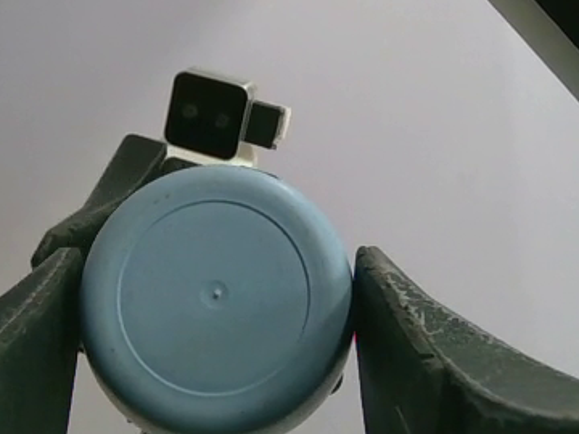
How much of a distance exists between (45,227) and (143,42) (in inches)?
10.02

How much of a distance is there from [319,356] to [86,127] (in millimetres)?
676

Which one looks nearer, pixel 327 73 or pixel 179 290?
pixel 179 290

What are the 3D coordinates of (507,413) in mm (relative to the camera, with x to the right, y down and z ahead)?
(21, 19, 64)

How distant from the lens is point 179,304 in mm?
122

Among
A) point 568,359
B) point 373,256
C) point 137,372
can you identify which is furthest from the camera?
point 568,359

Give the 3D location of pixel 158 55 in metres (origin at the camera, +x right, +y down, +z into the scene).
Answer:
(-0.163, -0.200, 0.755)

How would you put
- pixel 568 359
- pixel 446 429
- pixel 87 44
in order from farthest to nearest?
pixel 87 44 → pixel 568 359 → pixel 446 429

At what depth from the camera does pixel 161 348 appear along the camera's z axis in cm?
12.0

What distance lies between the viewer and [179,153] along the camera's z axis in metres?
0.33

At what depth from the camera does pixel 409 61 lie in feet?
2.50

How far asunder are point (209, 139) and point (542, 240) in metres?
0.52

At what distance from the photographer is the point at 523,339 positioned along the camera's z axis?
27.84 inches

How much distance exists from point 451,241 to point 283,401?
63.0 cm

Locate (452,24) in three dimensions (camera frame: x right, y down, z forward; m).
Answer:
(0.204, -0.241, 0.774)

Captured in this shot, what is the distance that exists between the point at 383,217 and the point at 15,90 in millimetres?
470

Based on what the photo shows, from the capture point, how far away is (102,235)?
0.418 feet

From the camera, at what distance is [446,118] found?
0.75 metres

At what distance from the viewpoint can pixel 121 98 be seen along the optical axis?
29.28 inches

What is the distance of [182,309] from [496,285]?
25.46 inches

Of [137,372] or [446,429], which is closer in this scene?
[446,429]

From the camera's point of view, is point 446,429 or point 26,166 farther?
point 26,166

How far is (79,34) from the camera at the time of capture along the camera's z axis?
757 millimetres
